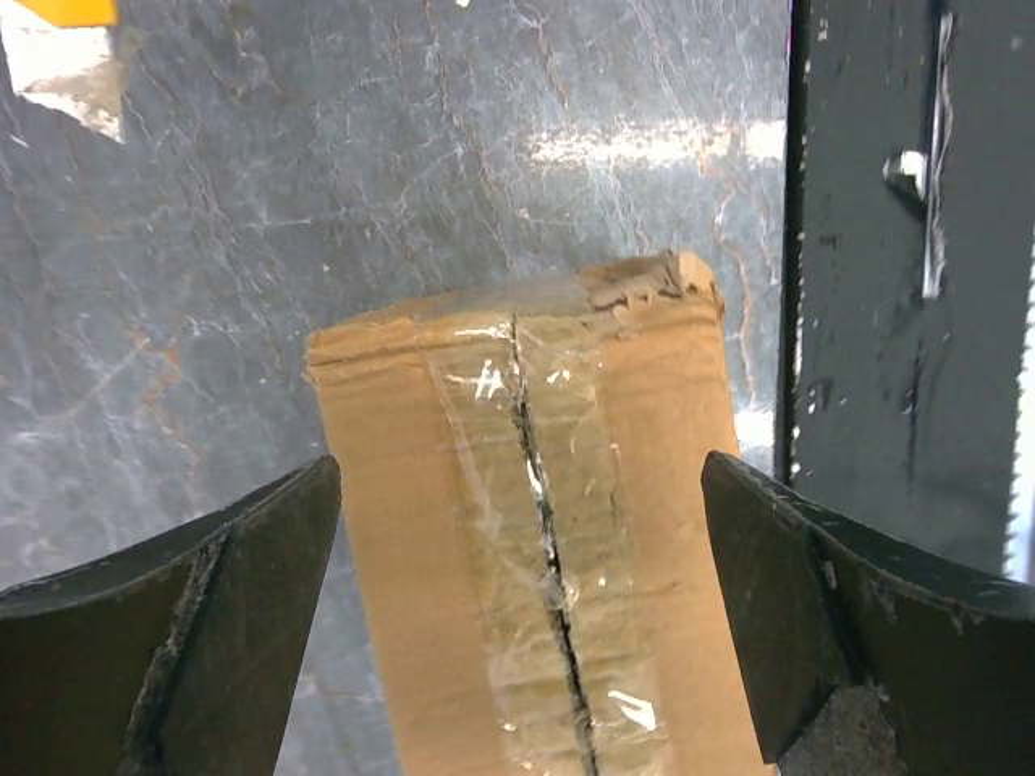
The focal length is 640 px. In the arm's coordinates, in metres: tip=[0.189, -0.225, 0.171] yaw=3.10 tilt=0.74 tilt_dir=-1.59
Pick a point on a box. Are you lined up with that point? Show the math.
Box: pixel (523, 432)
Going straight down, the gripper lands at: (522, 448)
Gap right in the picture ≈ 0.000 m
Gap up in the picture ≈ 0.005 m
Picture right, in the arm's axes = (cos(yaw), sin(yaw)) = (cos(3.10), sin(3.10)) = (-0.999, 0.042)
Picture up, in the arm's axes = (-sin(yaw), cos(yaw)) = (-0.042, -0.999)
Move = gap right · picture right + gap up · picture up = 0.000 · (-0.999, 0.042) + 0.005 · (-0.042, -0.999) = (0.000, -0.005) m
Goal = tip + move = (0.189, -0.225) + (0.000, -0.005) = (0.189, -0.230) m
Length of the move = √(0.000² + (-0.005)²) = 0.005 m
Lined up (within 0.02 m)? 0.005 < 0.02, so yes
